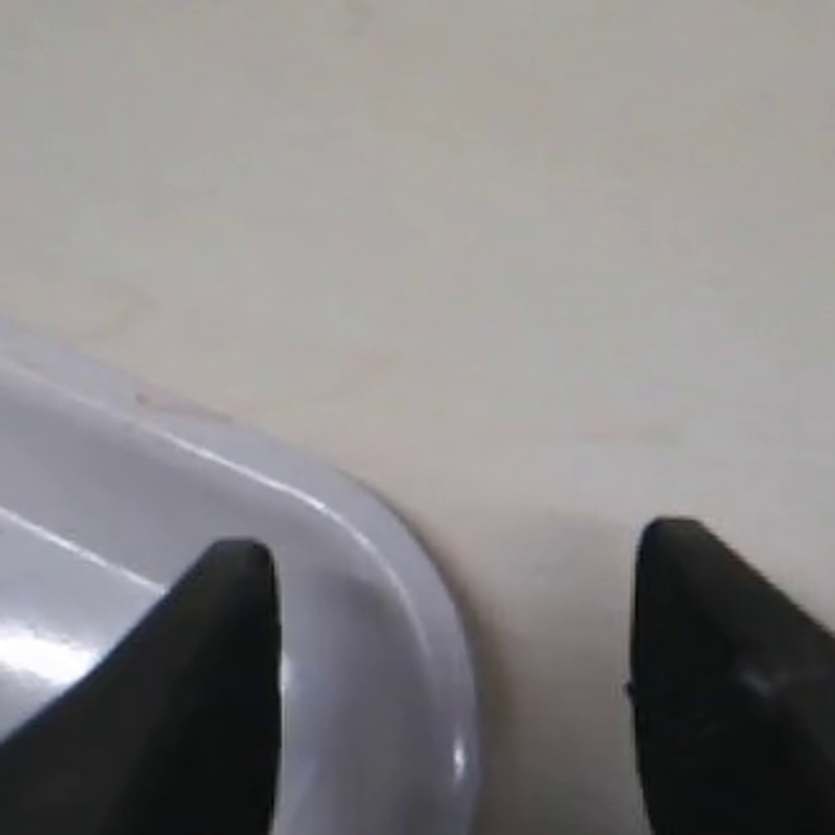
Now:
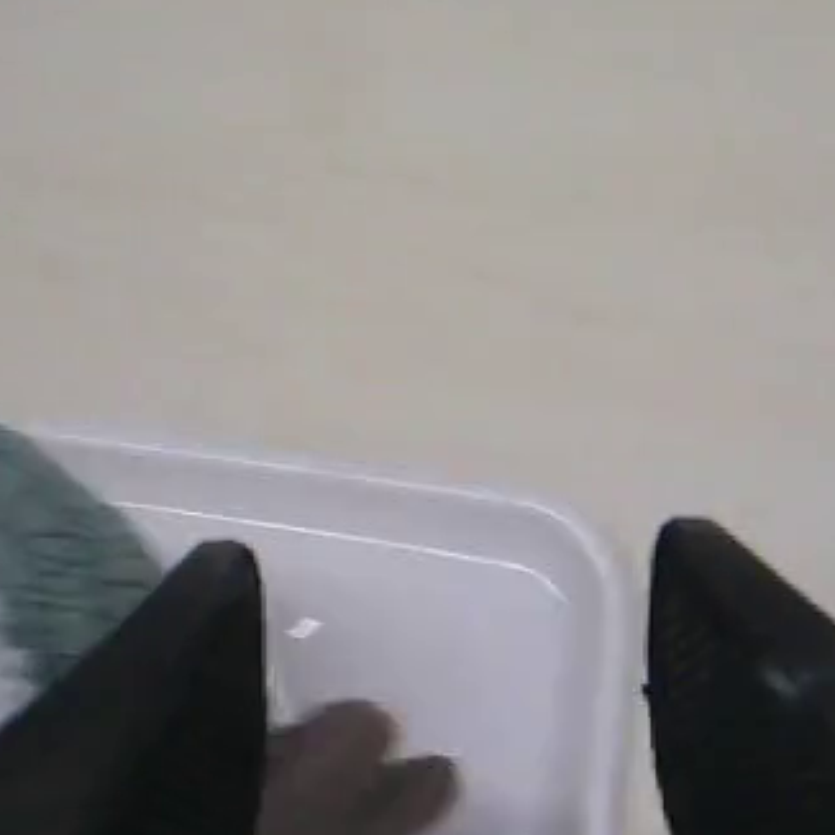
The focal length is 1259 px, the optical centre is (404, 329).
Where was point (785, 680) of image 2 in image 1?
on the gripper
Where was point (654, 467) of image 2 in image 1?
[430, 251]
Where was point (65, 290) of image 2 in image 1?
out of view
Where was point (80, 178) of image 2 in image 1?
out of view
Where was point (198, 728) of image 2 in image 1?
on the gripper
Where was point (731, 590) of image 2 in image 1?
on the gripper
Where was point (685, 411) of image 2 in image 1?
[515, 134]
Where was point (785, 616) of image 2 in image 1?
on the gripper
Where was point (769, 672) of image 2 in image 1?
on the gripper
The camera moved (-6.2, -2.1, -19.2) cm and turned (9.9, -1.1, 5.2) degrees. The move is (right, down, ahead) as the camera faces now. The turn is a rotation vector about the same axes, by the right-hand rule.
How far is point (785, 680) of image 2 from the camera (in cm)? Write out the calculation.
Match in image 1: it moves with the camera, so can't triangulate
Estimated depth ≈ 8.5 cm
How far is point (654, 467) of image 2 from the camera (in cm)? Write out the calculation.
Match in image 1: (430, 251)
Lens distortion: small
Corrected for the turn = (430, 251) rotated by (-9.9, 1.1, -5.2) degrees = (457, 466)
Parallax in x = 457 - 654 = -197 px
Pixels from centre = 457 - 404 = 53 px
Depth = (focal length * move right - pixels from centre * move ahead) / parallax = (1259 * (-6.2) - 53 * (-19.2)) / (-197) = (-7805.8 - (-1017.6)) / (-197) = -6788.2 / (-197) = 34.5 cm
